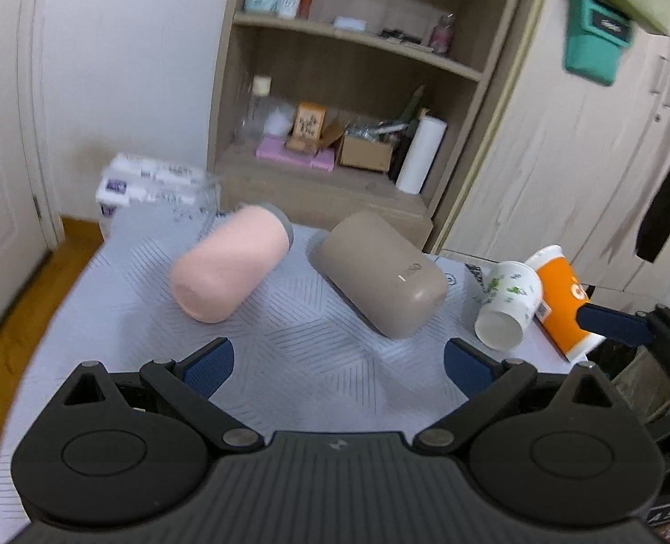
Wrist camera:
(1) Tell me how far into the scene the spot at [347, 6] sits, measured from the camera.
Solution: 59.1 centimetres
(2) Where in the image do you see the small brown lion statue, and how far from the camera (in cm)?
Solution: Can't see any small brown lion statue
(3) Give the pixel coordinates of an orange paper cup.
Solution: [560, 295]
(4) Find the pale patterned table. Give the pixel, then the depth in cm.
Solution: [287, 353], 24.8 centimetres
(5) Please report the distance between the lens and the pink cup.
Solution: 23.5 centimetres
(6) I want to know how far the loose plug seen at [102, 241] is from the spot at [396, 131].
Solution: Loose plug not found
